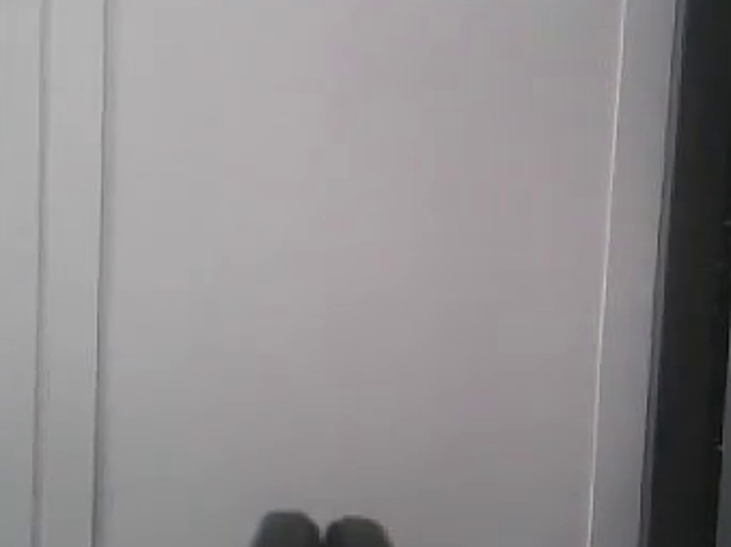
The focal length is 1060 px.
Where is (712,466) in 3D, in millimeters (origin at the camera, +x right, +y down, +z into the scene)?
(340, 190, 1058)

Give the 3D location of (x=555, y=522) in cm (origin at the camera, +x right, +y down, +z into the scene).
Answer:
(19.0, 25.0, 106.9)

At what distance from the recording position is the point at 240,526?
1.062 meters

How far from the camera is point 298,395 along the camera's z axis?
106.1 cm

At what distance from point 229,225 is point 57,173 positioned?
0.592ft

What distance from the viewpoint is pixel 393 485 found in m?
1.065

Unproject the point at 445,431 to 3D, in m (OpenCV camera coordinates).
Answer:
(0.080, 0.159, 1.065)

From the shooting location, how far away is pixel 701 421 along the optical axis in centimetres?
105.2

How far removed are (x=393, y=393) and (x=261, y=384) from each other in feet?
0.435

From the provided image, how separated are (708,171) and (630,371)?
209mm

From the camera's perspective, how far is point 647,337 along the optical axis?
1070 mm

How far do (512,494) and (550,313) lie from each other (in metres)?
0.186

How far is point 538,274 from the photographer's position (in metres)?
1.069

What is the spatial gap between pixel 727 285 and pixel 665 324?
72mm

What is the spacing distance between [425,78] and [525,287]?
0.757 ft

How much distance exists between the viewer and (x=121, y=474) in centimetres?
105.9

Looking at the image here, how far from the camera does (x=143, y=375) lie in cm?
105.8

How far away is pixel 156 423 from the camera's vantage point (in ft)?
3.472
